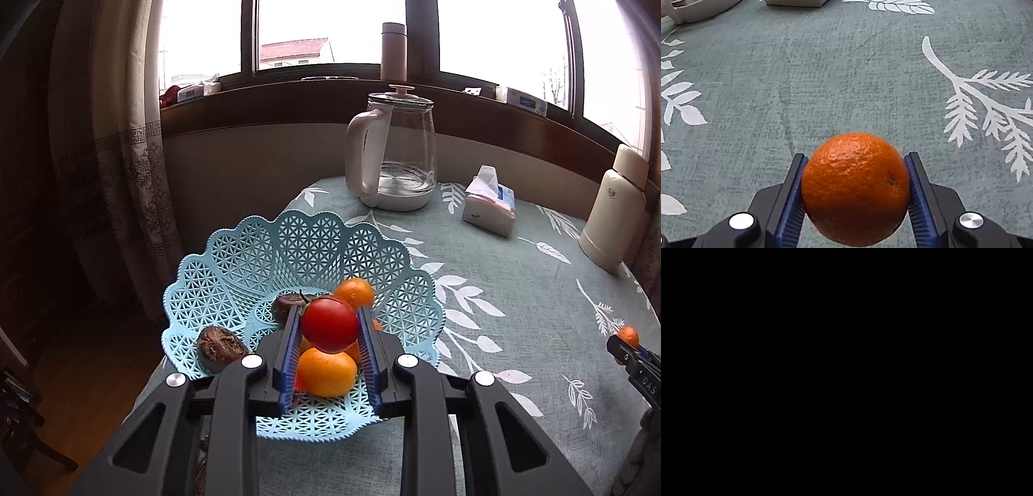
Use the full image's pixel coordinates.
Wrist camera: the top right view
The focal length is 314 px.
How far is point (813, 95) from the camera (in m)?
0.232
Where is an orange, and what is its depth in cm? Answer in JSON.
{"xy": [855, 189], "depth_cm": 9.0}
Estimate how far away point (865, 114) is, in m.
0.207
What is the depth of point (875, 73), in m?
0.235
